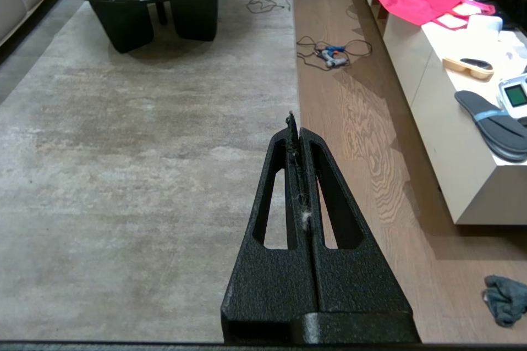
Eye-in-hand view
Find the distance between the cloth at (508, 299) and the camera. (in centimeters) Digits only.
101.7
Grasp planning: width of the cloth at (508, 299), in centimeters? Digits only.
12.6
